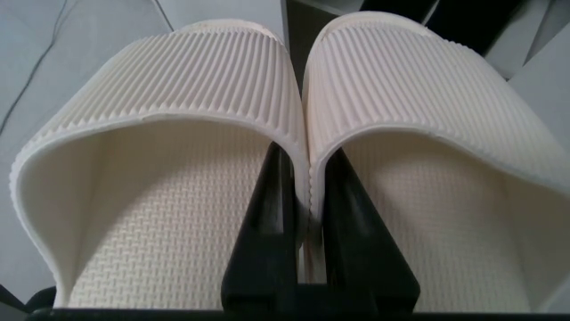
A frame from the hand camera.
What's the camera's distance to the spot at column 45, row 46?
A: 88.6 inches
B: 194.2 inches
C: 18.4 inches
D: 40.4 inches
D: 40.4 inches

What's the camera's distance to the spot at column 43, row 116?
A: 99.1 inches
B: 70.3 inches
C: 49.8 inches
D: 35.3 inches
D: 35.3 inches

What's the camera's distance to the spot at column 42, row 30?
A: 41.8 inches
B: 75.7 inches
A: 41.8 inches

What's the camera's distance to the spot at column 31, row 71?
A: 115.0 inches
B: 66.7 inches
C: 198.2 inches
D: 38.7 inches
D: 38.7 inches

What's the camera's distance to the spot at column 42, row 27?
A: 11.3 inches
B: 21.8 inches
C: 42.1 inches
C: 42.1 inches

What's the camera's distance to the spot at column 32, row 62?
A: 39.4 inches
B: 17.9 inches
A: 39.4 inches

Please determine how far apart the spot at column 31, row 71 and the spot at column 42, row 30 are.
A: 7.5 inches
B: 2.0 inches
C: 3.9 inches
A: 7.5 inches

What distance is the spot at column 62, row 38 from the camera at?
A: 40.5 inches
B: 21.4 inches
A: 40.5 inches

